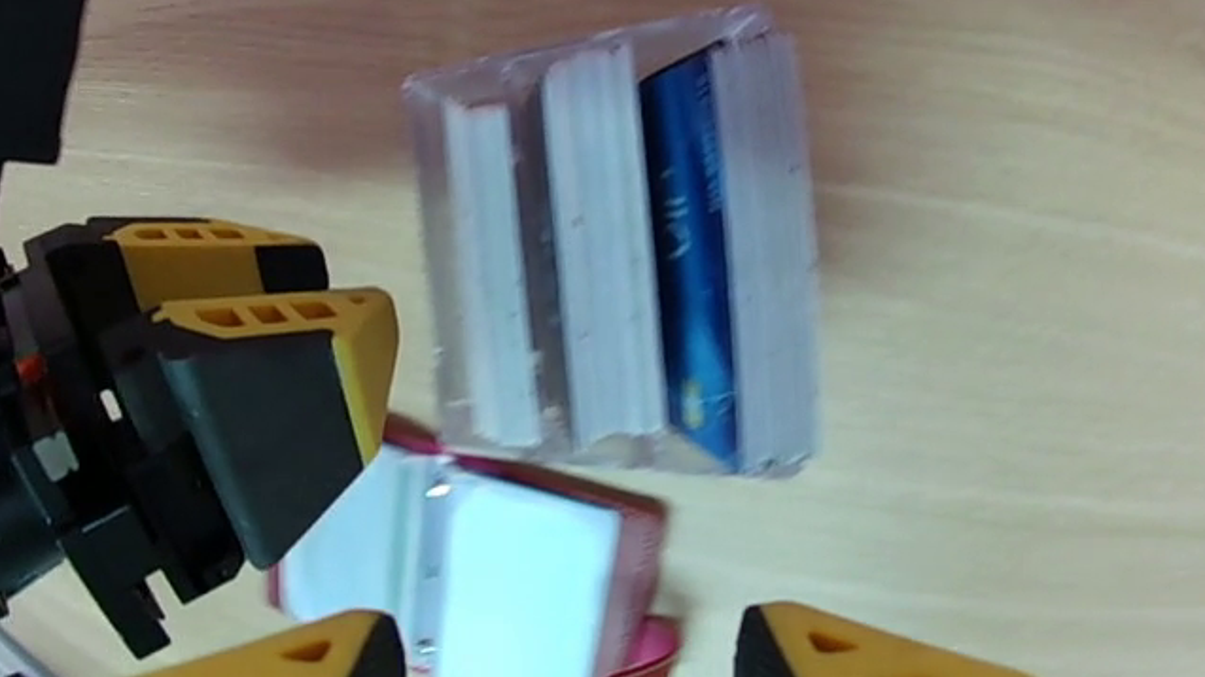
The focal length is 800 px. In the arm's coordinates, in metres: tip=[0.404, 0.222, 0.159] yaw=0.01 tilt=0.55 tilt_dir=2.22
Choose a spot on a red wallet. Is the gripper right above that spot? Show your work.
Red wallet: at (515, 572)
Where the gripper would land: (703, 453)
Offset right in the image ≈ -0.074 m
Offset up in the image ≈ -0.068 m
Image right, in the arm's axes = (cos(yaw), sin(yaw)) = (cos(0.01), sin(0.01)) = (1.000, 0.010)
Image up, in the arm's axes = (-sin(yaw), cos(yaw)) = (-0.010, 1.000)
Move = offset right · image right + offset up · image up = -0.074 · (1.000, 0.010) + (-0.068) · (-0.010, 1.000) = (-0.073, -0.069) m
New position = tip + move = (0.404, 0.222) + (-0.073, -0.069) = (0.331, 0.153) m
Distance to move = √((-0.073)² + (-0.069)²) = 0.100 m
Lined up (within 0.02 m)? 0.100 ≥ 0.02, so no
